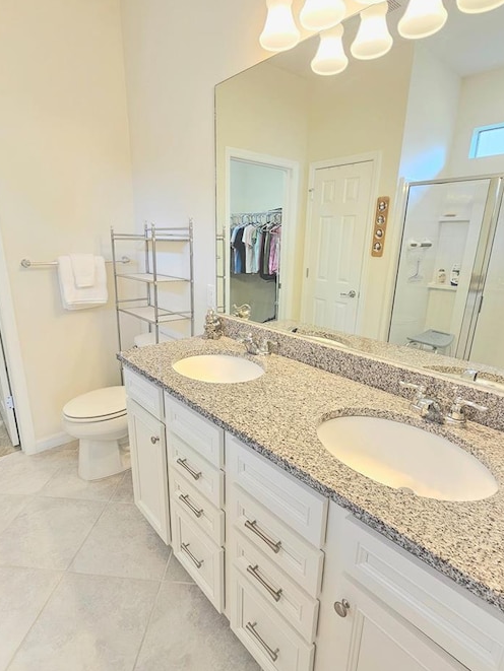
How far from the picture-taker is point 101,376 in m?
2.56

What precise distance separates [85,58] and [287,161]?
5.32 feet

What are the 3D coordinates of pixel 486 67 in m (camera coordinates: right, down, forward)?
(0.59, -0.68, 0.90)

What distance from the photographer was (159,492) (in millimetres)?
1459

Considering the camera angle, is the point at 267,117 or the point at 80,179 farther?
the point at 80,179

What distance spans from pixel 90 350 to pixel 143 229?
0.94m

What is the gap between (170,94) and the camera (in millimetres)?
1902

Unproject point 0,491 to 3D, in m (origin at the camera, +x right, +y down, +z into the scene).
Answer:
(-1.43, 0.88, 1.92)

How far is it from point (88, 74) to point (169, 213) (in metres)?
1.00

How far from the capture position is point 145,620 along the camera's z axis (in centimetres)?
130

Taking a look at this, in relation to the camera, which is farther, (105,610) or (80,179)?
(80,179)

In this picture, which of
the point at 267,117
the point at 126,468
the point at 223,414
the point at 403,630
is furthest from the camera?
the point at 126,468

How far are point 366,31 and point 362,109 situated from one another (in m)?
0.22

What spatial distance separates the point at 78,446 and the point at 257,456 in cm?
196

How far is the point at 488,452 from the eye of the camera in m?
0.87

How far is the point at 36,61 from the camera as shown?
1898 millimetres

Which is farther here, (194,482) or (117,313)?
(117,313)

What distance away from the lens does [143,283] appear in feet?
8.41

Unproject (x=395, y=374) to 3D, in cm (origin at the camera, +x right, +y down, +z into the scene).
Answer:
(47, 13, 116)

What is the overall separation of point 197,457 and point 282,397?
0.35m

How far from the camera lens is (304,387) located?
3.98ft

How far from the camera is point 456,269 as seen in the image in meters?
1.03

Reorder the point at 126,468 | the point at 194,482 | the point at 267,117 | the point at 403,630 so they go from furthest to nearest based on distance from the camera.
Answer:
the point at 126,468
the point at 267,117
the point at 194,482
the point at 403,630
